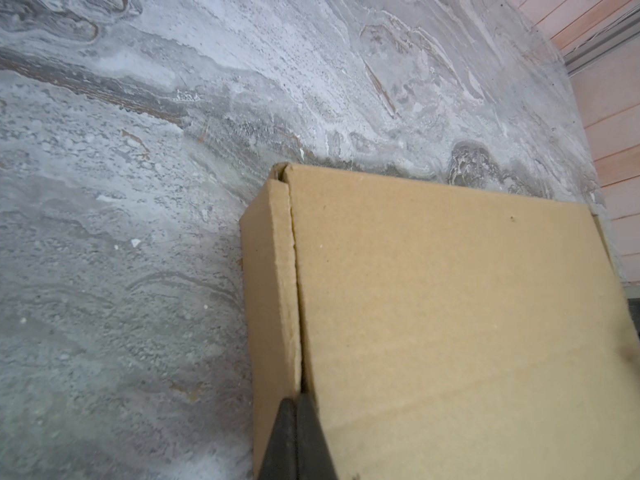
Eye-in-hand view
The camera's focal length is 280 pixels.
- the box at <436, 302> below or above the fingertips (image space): above
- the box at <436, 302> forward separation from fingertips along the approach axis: 0.05 m
